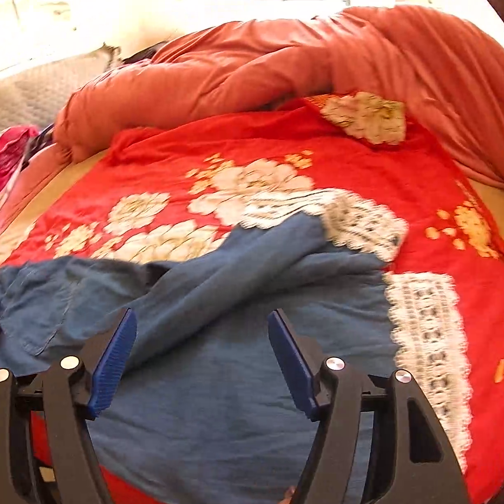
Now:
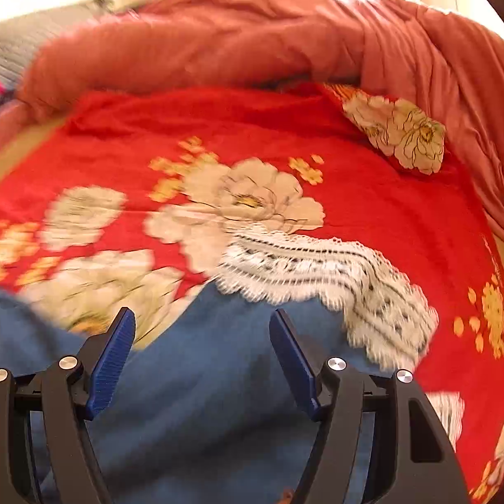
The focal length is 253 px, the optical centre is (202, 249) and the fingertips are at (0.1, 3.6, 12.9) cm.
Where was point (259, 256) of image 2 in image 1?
[267, 207]
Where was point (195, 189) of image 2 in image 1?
[220, 183]
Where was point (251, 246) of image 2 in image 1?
[261, 203]
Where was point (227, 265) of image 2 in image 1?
[246, 214]
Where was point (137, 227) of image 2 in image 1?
[181, 210]
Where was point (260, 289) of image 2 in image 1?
[269, 223]
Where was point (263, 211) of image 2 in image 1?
[268, 187]
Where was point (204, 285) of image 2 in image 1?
[233, 228]
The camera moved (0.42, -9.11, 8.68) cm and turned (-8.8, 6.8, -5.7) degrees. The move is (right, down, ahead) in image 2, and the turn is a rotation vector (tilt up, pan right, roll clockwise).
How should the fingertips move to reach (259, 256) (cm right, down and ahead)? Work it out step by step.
In image 1: (267, 207)
Lens distortion: small
With the camera's turn undone = (267, 207) rotated by (8.8, -6.8, 5.7) degrees = (243, 173)
Disparity in y = 173 - 256 = -83 px
Pixels from centre = 173 - 249 = -76 px
Depth = (focal length × move down - pixels from centre × move ahead) / disparity = (253 × (-9.11) - (-76) × 8.68) / (-83) = (-2304.83 - (-659.68)) / (-83) = -1645.15 / (-83) = 19.8 cm
Right of the camera = (x - centre x) × depth / focal length = (259 - 202) × 19.8 / 253 = 4.5 cm
Down from the camera = (y - centre y) × depth / focal length = (256 - 249) × 19.8 / 253 = 0.5 cm
From the fingertips = (right, down, depth) - fingertips = (4.5, 0.5, 19.8) - (0.1, 3.6, 12.9) = (4.4, -3.1, 6.9) cm
Is that point where the fingertips would close? no
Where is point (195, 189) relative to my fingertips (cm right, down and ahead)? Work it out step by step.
In image 1: (220, 183)
Lens distortion: small
With the camera's turn undone = (220, 183) rotated by (8.8, -6.8, 5.7) degrees = (199, 140)
Disparity in y = 140 - 189 = -49 px
Pixels from centre = 140 - 249 = -109 px
Depth = (focal length × move down - pixels from centre × move ahead) / disparity = (253 × (-9.11) - (-109) × 8.68) / (-49) = (-2304.83 - (-946.12)) / (-49) = -1358.71 / (-49) = 27.7 cm
Right of the camera ≈ -0.8 cm
Down from the camera ≈ -6.8 cm
From the fingertips = (right, down, depth) - fingertips = (-0.8, -6.8, 27.7) - (0.1, 3.6, 12.9) = (-0.9, -10.4, 14.8) cm
Is that point where the fingertips would close? no
